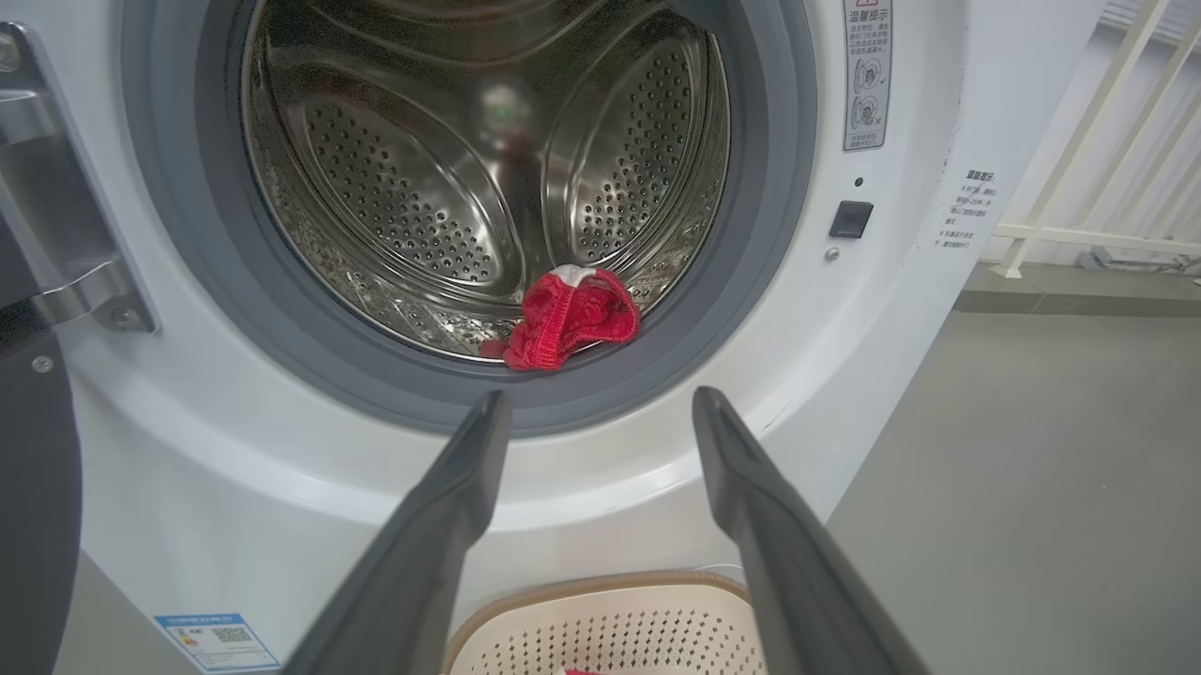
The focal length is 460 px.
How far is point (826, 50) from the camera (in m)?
0.218
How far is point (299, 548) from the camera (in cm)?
32.3
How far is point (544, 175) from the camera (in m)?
0.547
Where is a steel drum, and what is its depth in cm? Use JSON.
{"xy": [423, 187], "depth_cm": 55.3}
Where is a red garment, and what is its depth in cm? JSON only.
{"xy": [568, 320], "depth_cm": 35.0}
